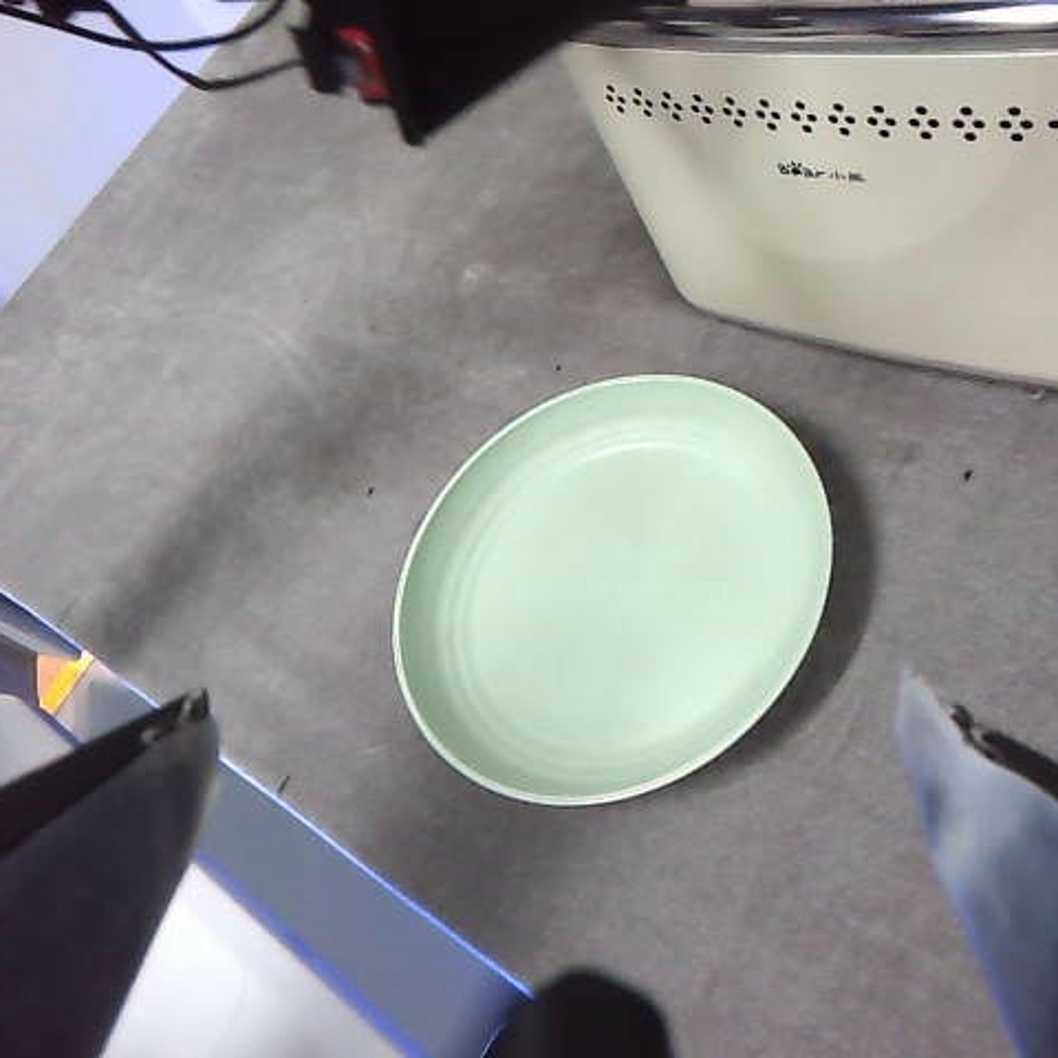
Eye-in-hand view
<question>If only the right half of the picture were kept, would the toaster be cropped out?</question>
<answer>No.</answer>
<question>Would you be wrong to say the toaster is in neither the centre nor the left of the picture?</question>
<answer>No.</answer>
